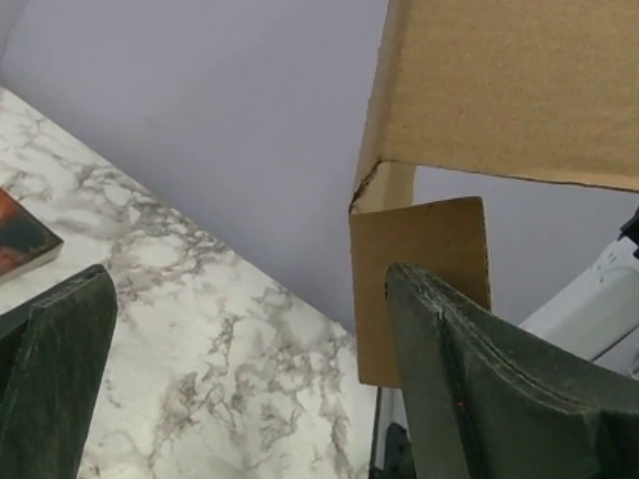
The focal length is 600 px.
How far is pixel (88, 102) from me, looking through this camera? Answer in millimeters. 891 mm.
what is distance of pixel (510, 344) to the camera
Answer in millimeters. 94 mm.
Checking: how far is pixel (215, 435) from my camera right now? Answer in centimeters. 55.0 cm.
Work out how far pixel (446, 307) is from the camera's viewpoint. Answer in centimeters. 11.2 cm.
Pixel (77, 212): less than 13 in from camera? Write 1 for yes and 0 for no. 0
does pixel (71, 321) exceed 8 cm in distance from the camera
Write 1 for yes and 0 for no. 1
